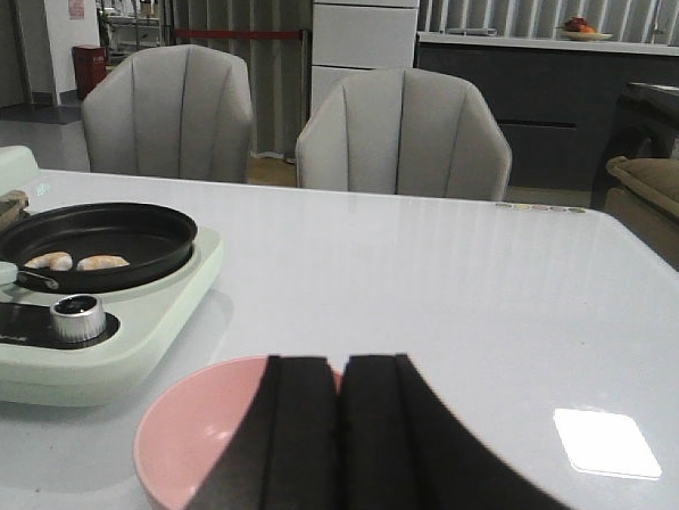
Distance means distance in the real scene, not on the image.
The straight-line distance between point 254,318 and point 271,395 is 44.1 centimeters.
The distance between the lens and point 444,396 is 43.9 centimeters.
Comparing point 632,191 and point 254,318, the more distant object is point 632,191.
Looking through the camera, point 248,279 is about 60.5 centimeters away.
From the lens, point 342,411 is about 9.7 centimeters away.
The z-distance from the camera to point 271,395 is 9.6 centimeters.
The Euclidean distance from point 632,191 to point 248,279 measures 130.8 centimeters.
